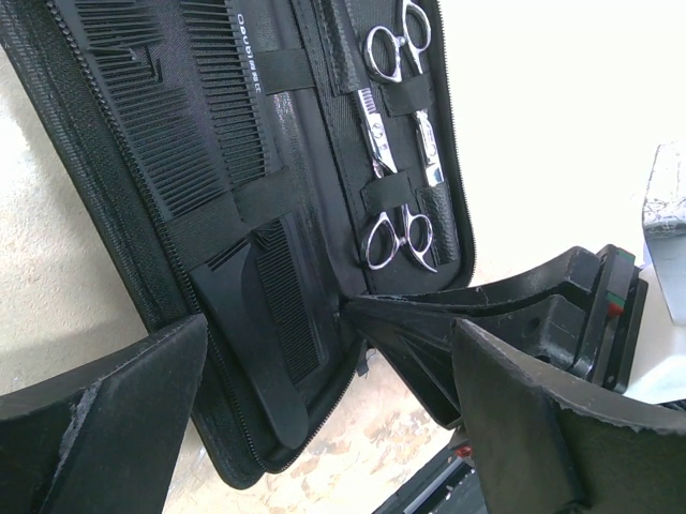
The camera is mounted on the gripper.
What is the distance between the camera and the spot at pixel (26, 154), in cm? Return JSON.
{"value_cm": 14.0}
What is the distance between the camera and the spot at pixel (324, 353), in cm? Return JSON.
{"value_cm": 21.7}
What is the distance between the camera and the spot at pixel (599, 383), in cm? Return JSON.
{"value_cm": 13.1}
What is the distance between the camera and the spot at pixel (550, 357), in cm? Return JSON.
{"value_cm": 13.0}
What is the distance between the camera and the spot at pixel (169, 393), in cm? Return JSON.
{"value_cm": 11.6}
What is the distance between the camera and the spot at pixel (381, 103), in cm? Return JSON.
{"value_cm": 23.2}
